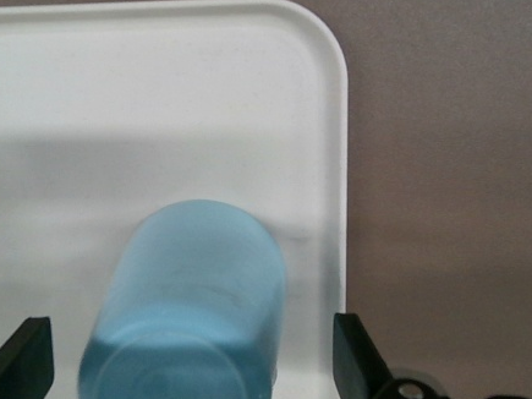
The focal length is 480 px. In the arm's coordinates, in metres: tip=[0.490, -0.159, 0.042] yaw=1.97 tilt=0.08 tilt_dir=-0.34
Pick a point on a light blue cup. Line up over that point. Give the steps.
Light blue cup: pixel (179, 360)
Where the gripper would land: (195, 324)
Offset right in the image ~ 0.001 m
Offset up in the image ~ 0.016 m, after correcting for the viewing angle (in raw pixels, the point is below the landing spot)
Image right, in the arm's axes = (cos(yaw), sin(yaw)) = (cos(1.97), sin(1.97)) = (-0.389, 0.921)
Image up, in the arm's axes = (-sin(yaw), cos(yaw)) = (-0.921, -0.389)
Move = offset right * image right + offset up * image up = 0.001 * (-0.389, 0.921) + 0.016 * (-0.921, -0.389) = (-0.015, -0.005) m
Goal = tip + move = (0.490, -0.159) + (-0.015, -0.005) = (0.475, -0.164) m
Distance to move = sqrt((-0.015)**2 + (-0.005)**2) = 0.016 m
Lined up before the move (within 0.02 m)? 0.016 < 0.02, so yes
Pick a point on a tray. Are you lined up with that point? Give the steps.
Tray: pixel (48, 126)
Where the gripper would land: (195, 324)
Offset right in the image ~ -0.070 m
Offset up in the image ~ 0.064 m
Image right, in the arm's axes = (cos(yaw), sin(yaw)) = (cos(1.97), sin(1.97)) = (-0.389, 0.921)
Image up, in the arm's axes = (-sin(yaw), cos(yaw)) = (-0.921, -0.389)
Move = offset right * image right + offset up * image up = -0.070 * (-0.389, 0.921) + 0.064 * (-0.921, -0.389) = (-0.032, -0.089) m
Goal = tip + move = (0.490, -0.159) + (-0.032, -0.089) = (0.458, -0.248) m
Distance to move = sqrt((-0.032)**2 + (-0.089)**2) = 0.095 m
Lined up (within 0.02 m)? 0.095 >= 0.02, so no
